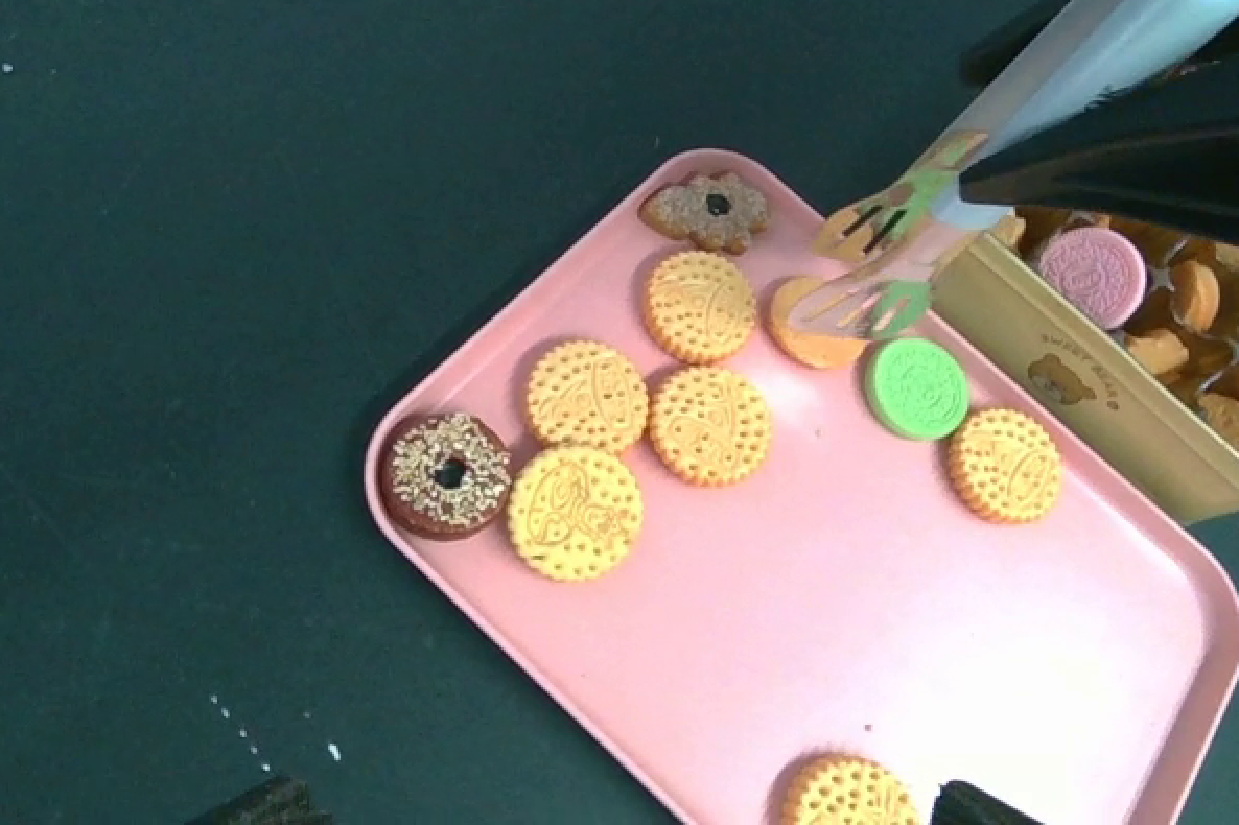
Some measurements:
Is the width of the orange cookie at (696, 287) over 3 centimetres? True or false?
True.

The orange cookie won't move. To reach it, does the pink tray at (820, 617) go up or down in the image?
Up.

